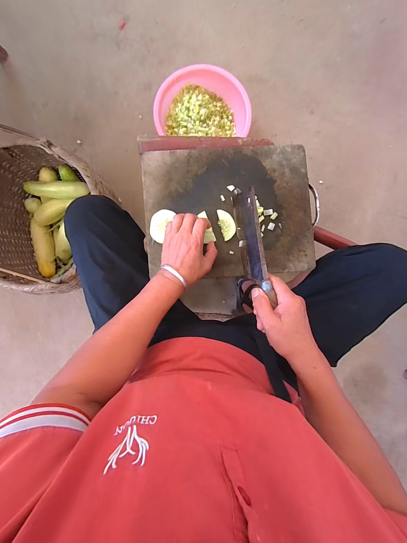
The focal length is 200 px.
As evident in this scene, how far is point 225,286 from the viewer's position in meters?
0.81

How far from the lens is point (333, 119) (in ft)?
2.64

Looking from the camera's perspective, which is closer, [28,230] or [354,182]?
[28,230]

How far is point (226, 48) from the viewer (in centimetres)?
79.0

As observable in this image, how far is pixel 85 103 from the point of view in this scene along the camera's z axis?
0.80 meters

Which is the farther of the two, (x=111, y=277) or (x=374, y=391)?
(x=374, y=391)

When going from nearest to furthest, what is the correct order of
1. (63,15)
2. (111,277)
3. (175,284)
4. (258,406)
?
1. (258,406)
2. (175,284)
3. (111,277)
4. (63,15)

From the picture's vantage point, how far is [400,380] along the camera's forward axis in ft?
2.87

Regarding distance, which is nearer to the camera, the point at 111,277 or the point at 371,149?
the point at 111,277

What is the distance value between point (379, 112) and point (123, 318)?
1216 millimetres

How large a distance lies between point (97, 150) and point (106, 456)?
37.95 inches

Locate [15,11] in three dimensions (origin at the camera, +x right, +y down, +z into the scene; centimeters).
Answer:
(-74.1, -102.4, 78.9)

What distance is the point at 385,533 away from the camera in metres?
0.15

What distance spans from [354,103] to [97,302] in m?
1.17

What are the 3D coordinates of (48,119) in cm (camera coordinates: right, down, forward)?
(-61.3, -60.1, 79.3)

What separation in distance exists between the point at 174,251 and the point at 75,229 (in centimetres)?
19.7

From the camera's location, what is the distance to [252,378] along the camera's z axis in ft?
1.05

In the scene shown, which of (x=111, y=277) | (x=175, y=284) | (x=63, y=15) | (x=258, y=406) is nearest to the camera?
(x=258, y=406)

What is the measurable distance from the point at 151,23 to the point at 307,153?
81.1cm

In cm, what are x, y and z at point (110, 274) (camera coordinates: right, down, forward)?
(-18.1, 0.6, 38.9)

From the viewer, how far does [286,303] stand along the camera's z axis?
28.4cm

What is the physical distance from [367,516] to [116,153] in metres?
1.05

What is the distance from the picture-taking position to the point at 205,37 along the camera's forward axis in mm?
797
